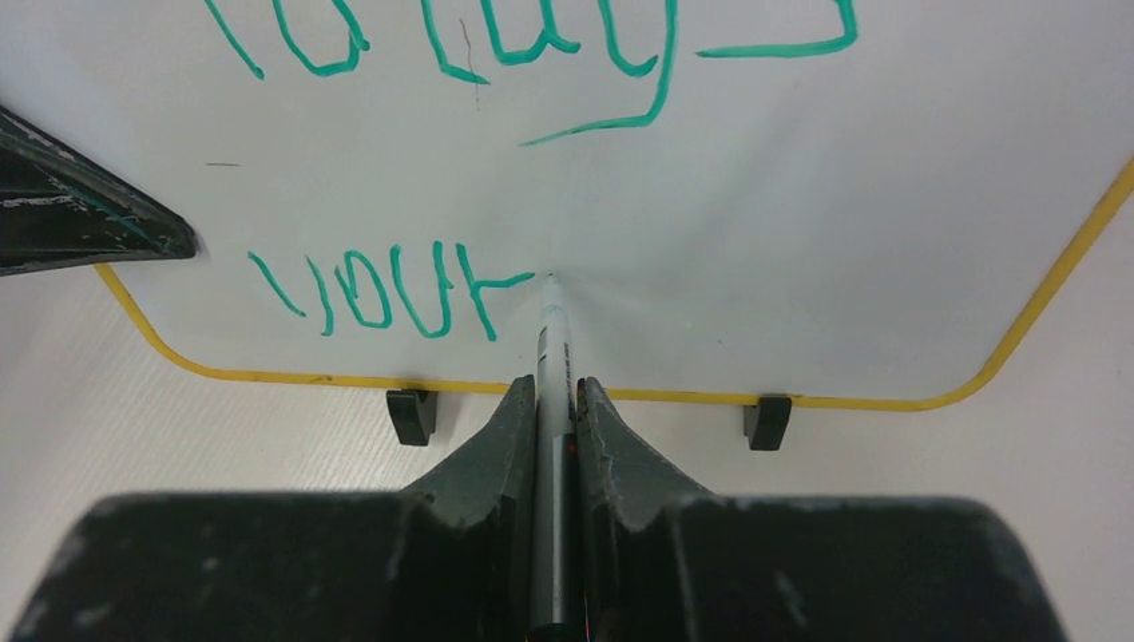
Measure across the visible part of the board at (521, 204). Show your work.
Physical size: about 30.9 cm
Edges: (162, 204), (1119, 204)
Apparent size = 1119 - 162 = 957 px
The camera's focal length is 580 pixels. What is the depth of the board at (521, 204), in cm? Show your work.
Depth = focal length * physical size / apparent size = 580 * 30.9 / 957 = 18.7 cm
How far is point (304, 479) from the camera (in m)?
0.27
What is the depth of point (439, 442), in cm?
27.4
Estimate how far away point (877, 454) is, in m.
0.27
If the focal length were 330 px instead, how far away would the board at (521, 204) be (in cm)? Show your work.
Depth = focal length * physical size / apparent size = 330 * 30.9 / 957 = 10.7 cm
